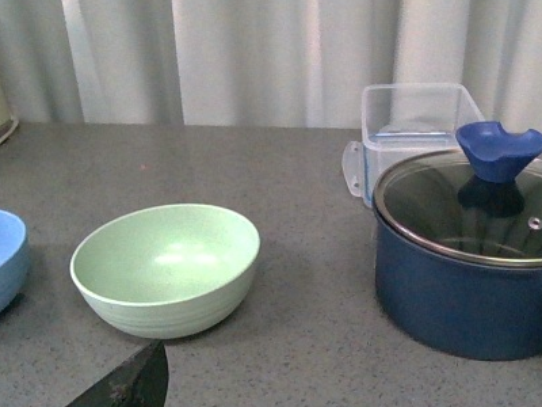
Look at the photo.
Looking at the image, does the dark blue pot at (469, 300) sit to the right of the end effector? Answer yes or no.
yes
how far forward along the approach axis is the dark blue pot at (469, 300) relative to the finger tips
0.202 meters
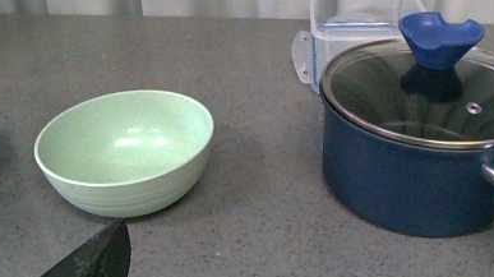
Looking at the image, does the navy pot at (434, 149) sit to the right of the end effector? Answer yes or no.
yes
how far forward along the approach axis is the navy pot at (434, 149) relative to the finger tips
0.194 meters
